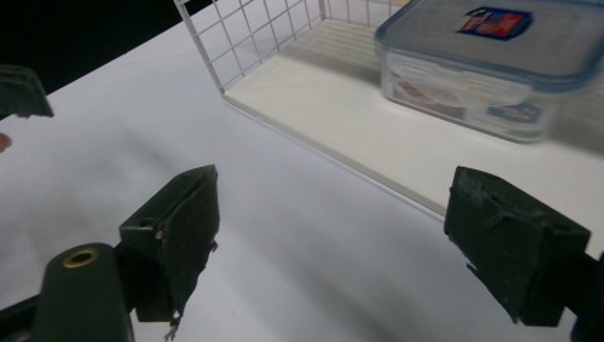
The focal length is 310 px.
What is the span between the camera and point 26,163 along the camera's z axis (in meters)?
0.308

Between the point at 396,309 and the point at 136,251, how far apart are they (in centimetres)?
13.8

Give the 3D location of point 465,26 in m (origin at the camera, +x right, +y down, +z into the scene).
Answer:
(0.104, -0.092, 0.195)

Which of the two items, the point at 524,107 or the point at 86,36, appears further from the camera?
the point at 86,36

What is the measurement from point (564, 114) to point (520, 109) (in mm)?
54

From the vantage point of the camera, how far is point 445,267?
167mm

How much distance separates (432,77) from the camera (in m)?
0.192

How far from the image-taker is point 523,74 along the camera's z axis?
0.157 m

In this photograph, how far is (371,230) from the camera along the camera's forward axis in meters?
0.190

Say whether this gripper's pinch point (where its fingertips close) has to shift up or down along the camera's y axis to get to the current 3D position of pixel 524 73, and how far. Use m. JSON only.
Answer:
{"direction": "up", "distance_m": 0.056}

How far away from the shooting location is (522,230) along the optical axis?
0.067 metres

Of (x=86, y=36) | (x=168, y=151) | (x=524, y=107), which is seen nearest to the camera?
(x=524, y=107)

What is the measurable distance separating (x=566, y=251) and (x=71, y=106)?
18.07 inches

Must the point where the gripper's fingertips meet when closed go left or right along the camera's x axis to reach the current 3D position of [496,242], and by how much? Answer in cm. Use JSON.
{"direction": "right", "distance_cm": 3.8}

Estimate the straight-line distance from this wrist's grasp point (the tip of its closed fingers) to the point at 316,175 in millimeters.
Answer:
114

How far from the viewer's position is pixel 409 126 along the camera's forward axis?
8.67 inches

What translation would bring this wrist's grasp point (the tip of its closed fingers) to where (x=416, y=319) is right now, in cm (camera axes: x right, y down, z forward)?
(4.9, 6.8, 4.1)

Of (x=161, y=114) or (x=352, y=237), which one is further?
(x=161, y=114)

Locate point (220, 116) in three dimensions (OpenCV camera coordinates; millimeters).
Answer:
(-78, -52, 298)

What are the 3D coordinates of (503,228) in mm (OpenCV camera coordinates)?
(47, 14, 72)

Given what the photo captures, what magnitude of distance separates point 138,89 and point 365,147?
0.947ft

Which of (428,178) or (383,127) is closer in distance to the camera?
(428,178)

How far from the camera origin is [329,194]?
21.4 cm

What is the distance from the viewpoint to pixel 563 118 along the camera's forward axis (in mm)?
196

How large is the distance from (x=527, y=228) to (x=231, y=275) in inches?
6.35

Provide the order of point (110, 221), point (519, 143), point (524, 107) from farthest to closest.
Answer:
point (110, 221) > point (519, 143) > point (524, 107)
